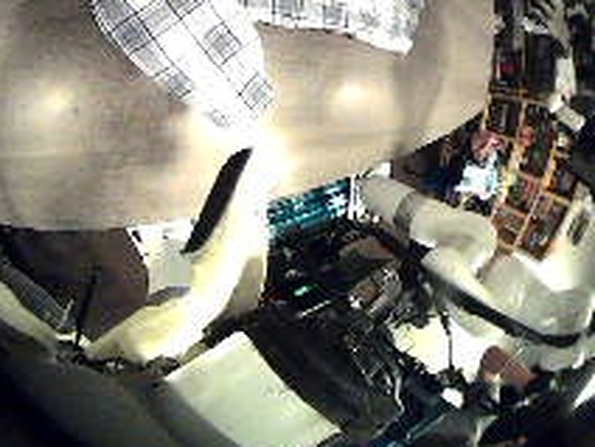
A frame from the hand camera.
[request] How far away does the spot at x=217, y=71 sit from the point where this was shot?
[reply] roughly 6.1 inches
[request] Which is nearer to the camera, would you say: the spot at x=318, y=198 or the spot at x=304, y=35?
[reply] the spot at x=304, y=35
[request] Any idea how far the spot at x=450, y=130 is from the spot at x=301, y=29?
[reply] roughly 20.3 inches
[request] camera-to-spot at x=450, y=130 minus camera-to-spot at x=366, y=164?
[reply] roughly 4.1 inches
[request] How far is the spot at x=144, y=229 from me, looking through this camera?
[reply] roughly 12.7 inches
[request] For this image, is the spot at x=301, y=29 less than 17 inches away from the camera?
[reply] yes
